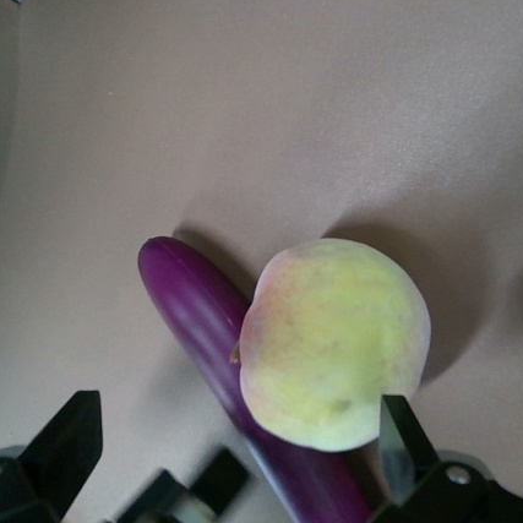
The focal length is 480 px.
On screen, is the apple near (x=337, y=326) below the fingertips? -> no
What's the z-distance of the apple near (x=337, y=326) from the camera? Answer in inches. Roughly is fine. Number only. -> 6
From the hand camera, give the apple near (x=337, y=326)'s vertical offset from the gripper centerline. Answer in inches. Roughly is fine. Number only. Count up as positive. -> +1
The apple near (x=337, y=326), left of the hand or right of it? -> right
